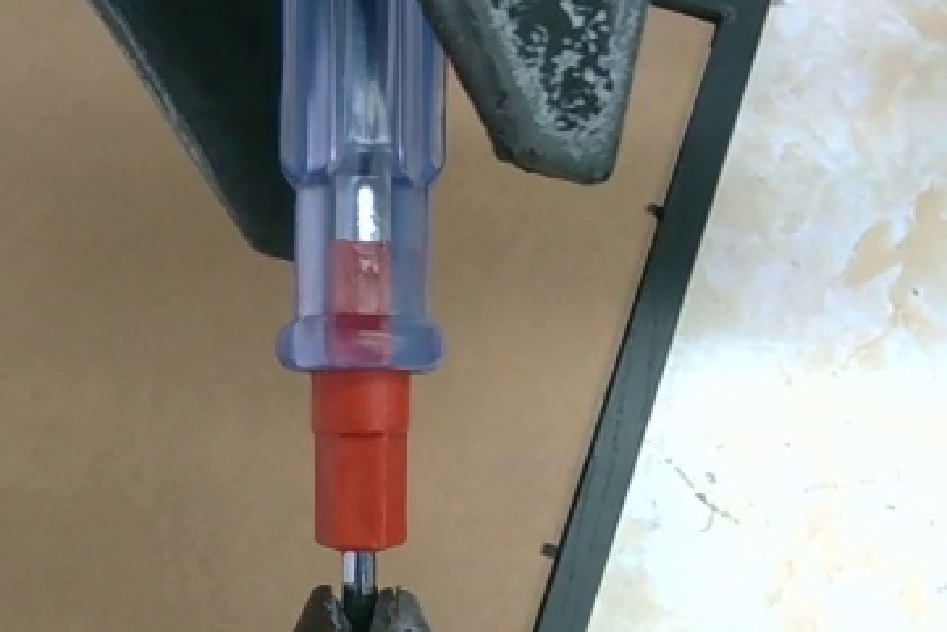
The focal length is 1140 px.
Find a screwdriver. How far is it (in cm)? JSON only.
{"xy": [360, 69], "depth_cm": 13.0}
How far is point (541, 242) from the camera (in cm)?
40.6
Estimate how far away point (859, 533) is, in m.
0.388
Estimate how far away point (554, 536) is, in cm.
38.3
